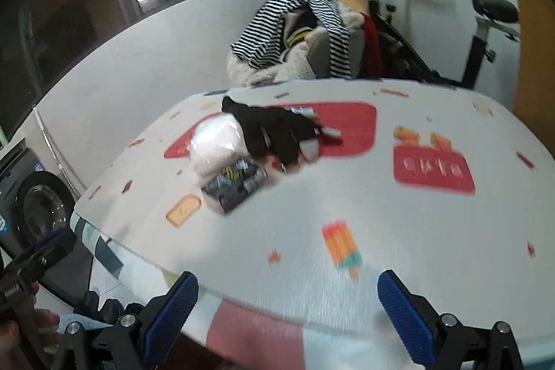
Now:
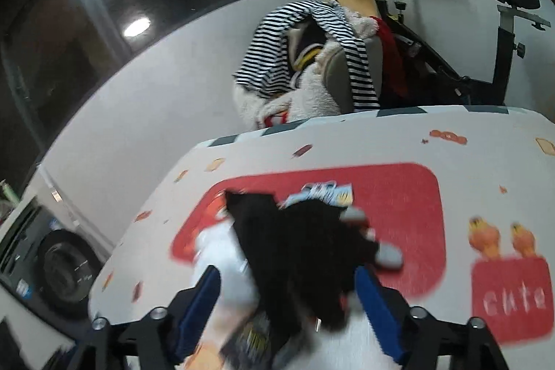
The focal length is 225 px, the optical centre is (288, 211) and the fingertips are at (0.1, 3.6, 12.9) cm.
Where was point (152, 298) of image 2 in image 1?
[142, 185]
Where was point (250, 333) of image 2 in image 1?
[227, 170]
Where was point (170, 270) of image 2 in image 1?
[162, 165]
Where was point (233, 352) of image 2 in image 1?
[212, 186]
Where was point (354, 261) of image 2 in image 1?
[309, 136]
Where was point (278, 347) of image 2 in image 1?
[248, 176]
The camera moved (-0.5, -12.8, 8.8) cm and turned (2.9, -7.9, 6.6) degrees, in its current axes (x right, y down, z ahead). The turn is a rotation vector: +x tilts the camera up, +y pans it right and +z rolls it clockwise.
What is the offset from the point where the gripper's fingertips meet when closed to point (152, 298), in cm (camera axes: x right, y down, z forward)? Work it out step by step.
Match in image 1: (142, 185)
Lens distortion: too large to triangulate
Depth ~ 26.7 cm
Right of the camera ~ -20.0 cm
Down from the camera ~ 12.8 cm
Offset = (right, down, depth) - fingertips = (-20.0, 12.8, 26.7) - (0.1, 3.6, 12.9) = (-20.1, 9.2, 13.8) cm
If I closed now, would that point be between the fingertips? no
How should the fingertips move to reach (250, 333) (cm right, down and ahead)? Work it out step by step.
Match in image 1: (227, 170)
Lens distortion: too large to triangulate
Depth ~ 16.6 cm
Right of the camera ~ -3.2 cm
Down from the camera ~ 10.2 cm
Offset = (right, down, depth) - fingertips = (-3.2, 10.2, 16.6) - (0.1, 3.6, 12.9) = (-3.3, 6.6, 3.7) cm
If I closed now, would that point be between the fingertips? no
